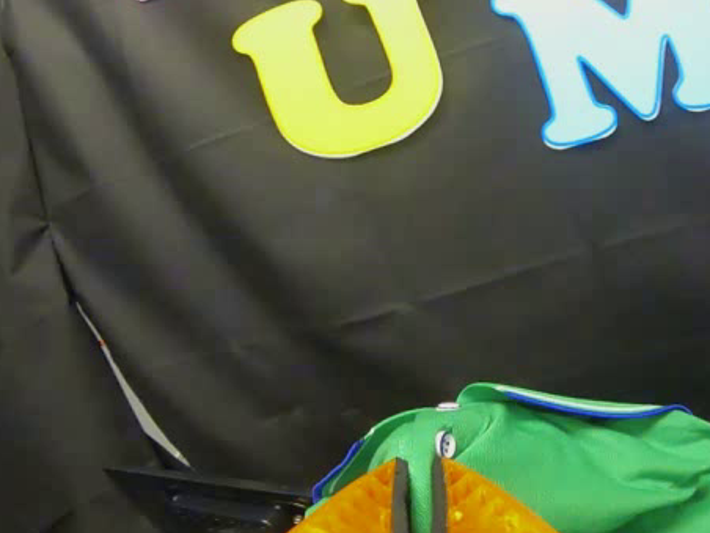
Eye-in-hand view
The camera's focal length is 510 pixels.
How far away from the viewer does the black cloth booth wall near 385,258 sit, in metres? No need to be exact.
around 0.79 m
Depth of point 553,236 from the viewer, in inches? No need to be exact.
around 28 in
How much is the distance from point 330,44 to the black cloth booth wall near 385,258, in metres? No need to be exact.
around 0.40 m
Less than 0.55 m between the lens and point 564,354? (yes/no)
no
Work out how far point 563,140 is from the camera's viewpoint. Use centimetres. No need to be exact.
around 67 cm
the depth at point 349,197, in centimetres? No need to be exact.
around 78 cm
